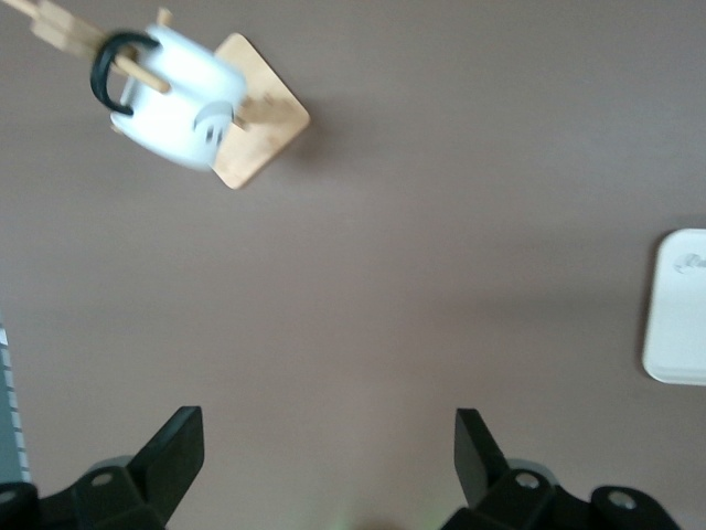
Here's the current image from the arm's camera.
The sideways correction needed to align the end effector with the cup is 132 mm left.
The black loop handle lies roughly 322 mm from the fingertips.
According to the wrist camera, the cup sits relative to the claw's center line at 164 mm up.
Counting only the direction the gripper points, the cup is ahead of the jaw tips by 197 mm.
